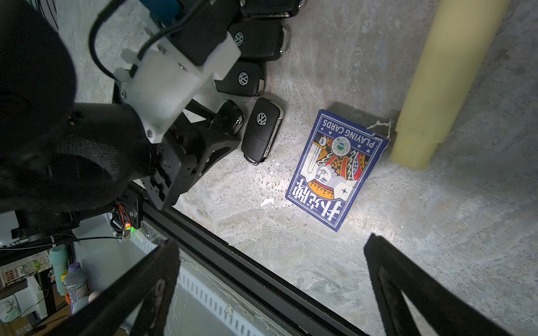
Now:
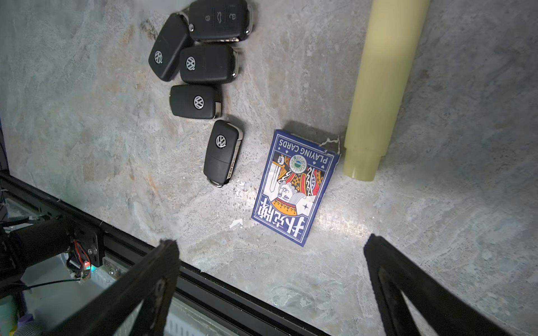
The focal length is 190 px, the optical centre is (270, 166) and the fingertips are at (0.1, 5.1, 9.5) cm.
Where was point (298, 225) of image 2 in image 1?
[334, 209]
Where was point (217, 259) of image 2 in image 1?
[245, 234]
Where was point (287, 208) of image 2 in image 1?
[324, 190]
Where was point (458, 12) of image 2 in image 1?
out of view
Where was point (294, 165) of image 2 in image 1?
[337, 147]
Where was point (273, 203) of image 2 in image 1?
[309, 185]
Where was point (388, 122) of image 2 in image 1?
[451, 106]
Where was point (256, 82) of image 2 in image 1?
[302, 60]
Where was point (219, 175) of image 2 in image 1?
[256, 153]
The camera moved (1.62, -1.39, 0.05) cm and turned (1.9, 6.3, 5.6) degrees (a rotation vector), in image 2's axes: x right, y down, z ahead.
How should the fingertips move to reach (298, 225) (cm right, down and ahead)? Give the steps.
Same point in image 1: (334, 209)
Lens distortion: small
With the camera's turn undone = (334, 209) rotated by (-1.9, -6.3, -5.6) degrees = (316, 209)
Parallax in x = 316 − 298 = 18 px
Pixels from centre = 316 − 270 = 46 px
Depth = (focal length × move right − pixels from centre × move ahead) / parallax = (190 × 1.62 − 46 × 0.05) / 18 = (307.8 − 2.3) / 18 = 305.5 / 18 = 17.0 cm
Right of the camera ≈ 2.5 cm
Down from the camera ≈ 4.9 cm
From the fingertips = (right, down, depth) − fingertips = (2.5, 4.9, 17.0) − (0.1, 5.1, 9.5) = (2.4, -0.2, 7.5) cm
Between the fingers? no
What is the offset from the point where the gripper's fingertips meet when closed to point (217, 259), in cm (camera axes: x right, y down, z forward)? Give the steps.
Same point in image 1: (245, 234)
Lens distortion: small
With the camera's turn undone = (245, 234) rotated by (-1.9, -6.3, -5.6) degrees = (230, 246)
Parallax in x = 230 − 217 = 13 px
Pixels from centre = 230 − 270 = -40 px
Depth = (focal length × move right − pixels from centre × move ahead) / parallax = (190 × 1.62 − (-40) × 0.05) / 13 = (307.8 − (-2)) / 13 = 309.8 / 13 = 23.8 cm
Right of the camera ≈ -6.8 cm
Down from the camera ≈ 10.9 cm
From the fingertips = (right, down, depth) − fingertips = (-6.8, 10.9, 23.8) − (0.1, 5.1, 9.5) = (-6.9, 5.8, 14.3) cm
Between the fingers? no
